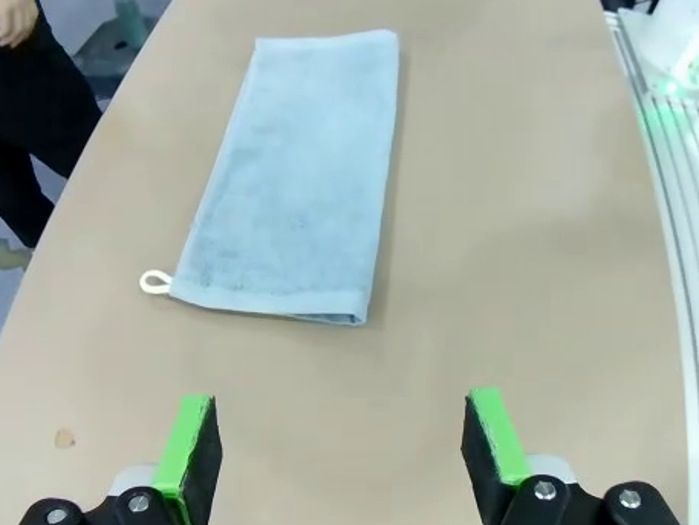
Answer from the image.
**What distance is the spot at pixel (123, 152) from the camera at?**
54 centimeters.

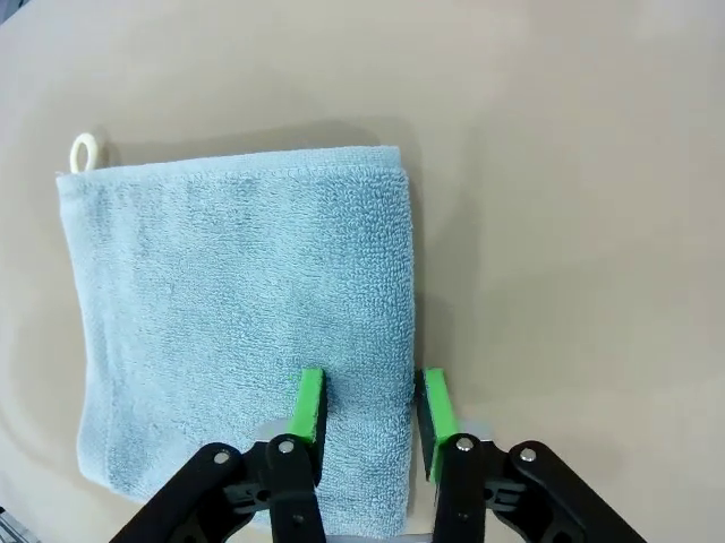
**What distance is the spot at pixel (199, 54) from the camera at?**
15 centimeters.

